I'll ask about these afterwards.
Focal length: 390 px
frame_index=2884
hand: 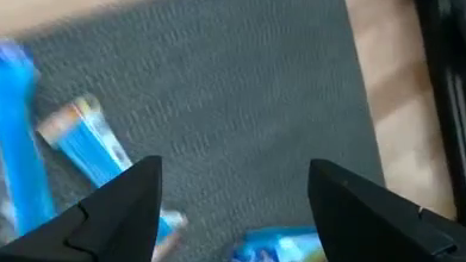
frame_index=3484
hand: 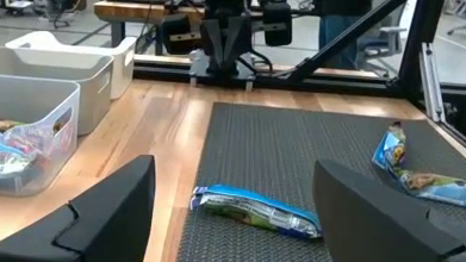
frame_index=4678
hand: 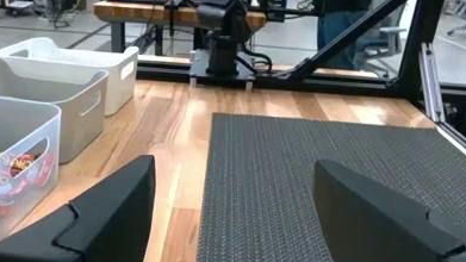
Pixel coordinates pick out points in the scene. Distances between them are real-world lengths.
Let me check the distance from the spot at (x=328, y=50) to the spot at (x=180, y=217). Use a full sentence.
Taking depth into account, the spot at (x=328, y=50) and the spot at (x=180, y=217) are 509 millimetres apart.
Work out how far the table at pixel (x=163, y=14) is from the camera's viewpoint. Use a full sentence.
The camera is separated from the table at pixel (x=163, y=14) by 1611 millimetres.
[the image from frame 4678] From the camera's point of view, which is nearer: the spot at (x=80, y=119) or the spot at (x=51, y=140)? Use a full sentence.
In the depth comparison of the spot at (x=80, y=119) and the spot at (x=51, y=140), the closer one is the spot at (x=51, y=140).
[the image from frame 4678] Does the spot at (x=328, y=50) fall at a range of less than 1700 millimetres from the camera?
Yep.
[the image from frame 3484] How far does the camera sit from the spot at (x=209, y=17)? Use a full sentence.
The distance from the camera to the spot at (x=209, y=17) is 565 millimetres.
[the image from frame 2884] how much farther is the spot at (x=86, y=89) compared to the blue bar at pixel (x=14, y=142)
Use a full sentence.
The range offset of the spot at (x=86, y=89) beyond the blue bar at pixel (x=14, y=142) is 43 millimetres.
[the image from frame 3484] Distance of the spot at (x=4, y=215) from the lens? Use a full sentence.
The depth of the spot at (x=4, y=215) is 364 millimetres.
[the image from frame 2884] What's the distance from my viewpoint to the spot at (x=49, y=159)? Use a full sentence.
The estimated depth of the spot at (x=49, y=159) from the camera is 271 millimetres.
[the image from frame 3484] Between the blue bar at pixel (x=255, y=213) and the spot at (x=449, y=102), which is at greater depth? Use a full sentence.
Between the spot at (x=449, y=102) and the blue bar at pixel (x=255, y=213), the one that lies farther from the camera is the spot at (x=449, y=102).
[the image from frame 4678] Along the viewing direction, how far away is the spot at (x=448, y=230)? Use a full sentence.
In camera coordinates, the spot at (x=448, y=230) has a depth of 69 millimetres.
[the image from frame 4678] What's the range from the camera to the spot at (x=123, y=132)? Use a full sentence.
The photo places the spot at (x=123, y=132) at a depth of 548 millimetres.
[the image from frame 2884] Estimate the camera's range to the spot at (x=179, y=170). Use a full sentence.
Looking through the camera, the spot at (x=179, y=170) is about 326 millimetres away.
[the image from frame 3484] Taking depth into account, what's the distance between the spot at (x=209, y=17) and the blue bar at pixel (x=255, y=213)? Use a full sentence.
The 3D distance between the spot at (x=209, y=17) and the blue bar at pixel (x=255, y=213) comes to 319 millimetres.
